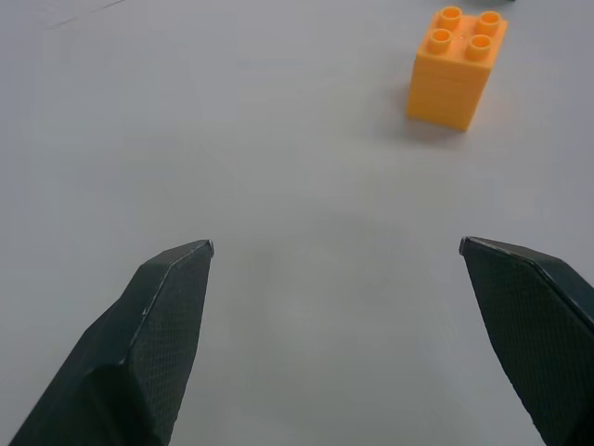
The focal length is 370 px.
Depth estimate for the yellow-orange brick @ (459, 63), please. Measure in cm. 14.6 cm
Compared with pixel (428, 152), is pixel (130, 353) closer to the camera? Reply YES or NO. YES
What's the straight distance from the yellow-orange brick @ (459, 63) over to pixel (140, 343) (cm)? 15.1 cm
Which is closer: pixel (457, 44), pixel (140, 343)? pixel (140, 343)
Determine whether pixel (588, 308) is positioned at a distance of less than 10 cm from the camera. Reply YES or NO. YES
